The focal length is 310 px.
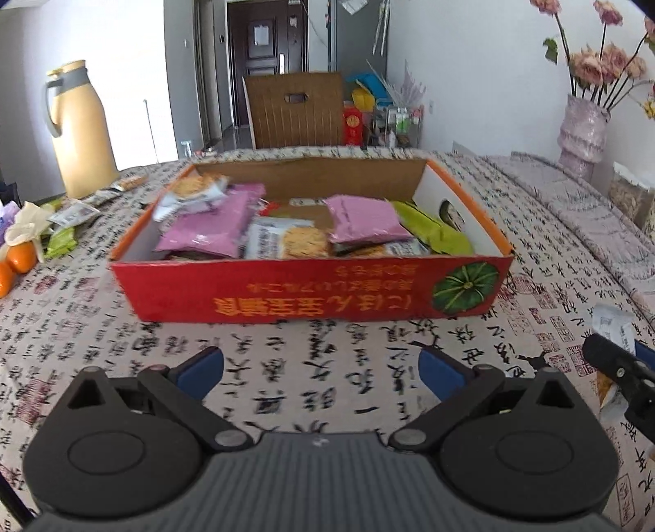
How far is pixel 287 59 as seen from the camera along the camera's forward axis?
3638 mm

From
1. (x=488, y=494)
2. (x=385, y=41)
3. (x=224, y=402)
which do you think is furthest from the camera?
(x=385, y=41)

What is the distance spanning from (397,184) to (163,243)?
30.3 centimetres

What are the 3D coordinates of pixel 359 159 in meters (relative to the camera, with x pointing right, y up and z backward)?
(0.048, 0.147, -0.372)

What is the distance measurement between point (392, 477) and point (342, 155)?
24.48 inches

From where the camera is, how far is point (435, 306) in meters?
0.23

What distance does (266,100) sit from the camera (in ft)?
3.26

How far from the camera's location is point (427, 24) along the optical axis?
1387 millimetres

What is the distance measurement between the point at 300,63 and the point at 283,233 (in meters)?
4.61

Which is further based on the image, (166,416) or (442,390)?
(442,390)

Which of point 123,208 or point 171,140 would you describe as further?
point 171,140

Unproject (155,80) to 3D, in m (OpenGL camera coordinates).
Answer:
(-1.408, 1.641, -1.926)

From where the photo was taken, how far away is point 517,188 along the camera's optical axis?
50.3cm

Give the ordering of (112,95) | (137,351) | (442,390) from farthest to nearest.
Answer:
(112,95) → (137,351) → (442,390)

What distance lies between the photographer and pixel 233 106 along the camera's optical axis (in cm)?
387.0

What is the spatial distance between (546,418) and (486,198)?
18.80 inches

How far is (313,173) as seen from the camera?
1.267 feet

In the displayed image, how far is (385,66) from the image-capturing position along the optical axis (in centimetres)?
238.7

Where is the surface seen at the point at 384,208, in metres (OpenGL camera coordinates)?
(0.062, 0.064, -0.294)

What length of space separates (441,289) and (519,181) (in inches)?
18.63

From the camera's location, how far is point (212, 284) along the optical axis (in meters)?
0.21

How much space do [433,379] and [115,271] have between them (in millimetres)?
228

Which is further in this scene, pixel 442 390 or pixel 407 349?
pixel 407 349
